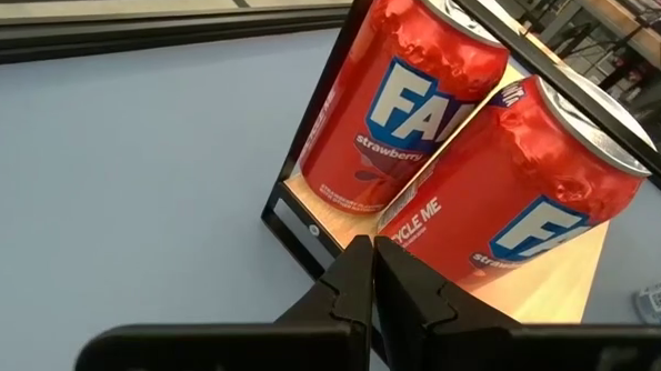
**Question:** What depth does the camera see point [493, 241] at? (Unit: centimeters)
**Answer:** Roughly 15.0 centimeters.

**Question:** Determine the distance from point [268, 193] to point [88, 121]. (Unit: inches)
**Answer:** Roughly 4.8 inches.

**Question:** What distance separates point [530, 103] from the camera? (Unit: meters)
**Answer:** Roughly 0.123 meters.

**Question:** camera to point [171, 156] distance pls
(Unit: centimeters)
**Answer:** Roughly 23.9 centimeters.

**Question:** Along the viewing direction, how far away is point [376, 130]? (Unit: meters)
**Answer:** Roughly 0.167 meters.

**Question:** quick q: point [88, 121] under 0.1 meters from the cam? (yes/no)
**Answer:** No.

